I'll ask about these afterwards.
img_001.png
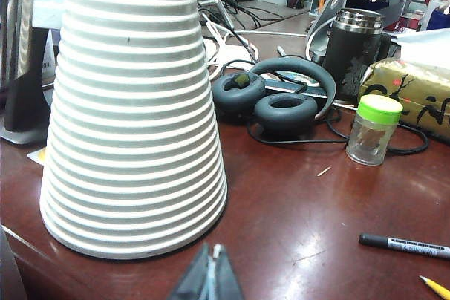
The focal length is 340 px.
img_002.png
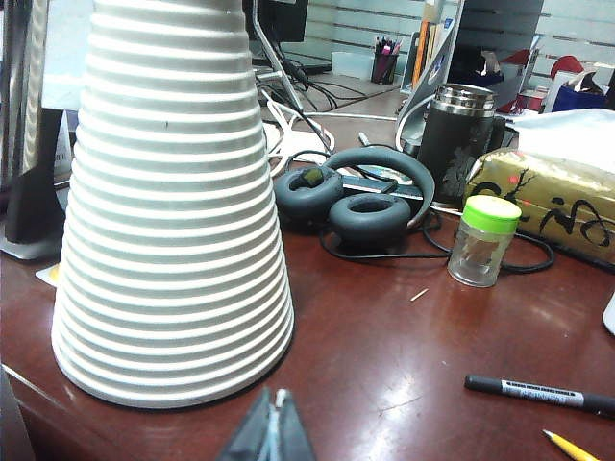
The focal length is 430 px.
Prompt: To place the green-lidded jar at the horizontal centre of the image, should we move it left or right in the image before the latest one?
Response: Left.

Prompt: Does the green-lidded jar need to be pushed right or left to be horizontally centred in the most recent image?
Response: Left.

